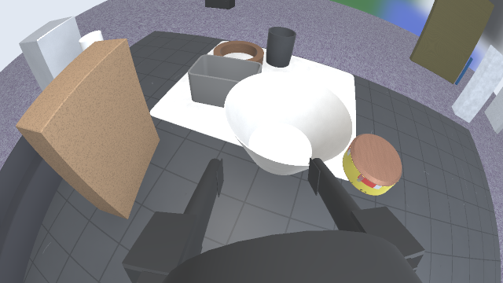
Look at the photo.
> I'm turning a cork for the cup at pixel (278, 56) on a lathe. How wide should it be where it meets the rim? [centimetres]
5.0 cm
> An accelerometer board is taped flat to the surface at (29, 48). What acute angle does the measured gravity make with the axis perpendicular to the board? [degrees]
90 degrees
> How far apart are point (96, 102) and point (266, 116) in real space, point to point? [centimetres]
22.1 cm
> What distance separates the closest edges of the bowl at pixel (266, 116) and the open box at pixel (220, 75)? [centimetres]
1.1 cm
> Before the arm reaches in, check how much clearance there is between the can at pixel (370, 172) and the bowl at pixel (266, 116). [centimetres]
2.9 cm
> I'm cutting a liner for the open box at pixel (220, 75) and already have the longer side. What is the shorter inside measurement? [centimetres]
5.8 cm
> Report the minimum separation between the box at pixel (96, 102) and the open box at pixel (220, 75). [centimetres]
8.9 cm
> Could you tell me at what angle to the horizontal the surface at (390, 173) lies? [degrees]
0 degrees
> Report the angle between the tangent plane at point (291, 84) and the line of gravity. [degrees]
23 degrees
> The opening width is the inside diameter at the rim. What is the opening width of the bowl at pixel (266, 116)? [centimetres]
14.7 cm
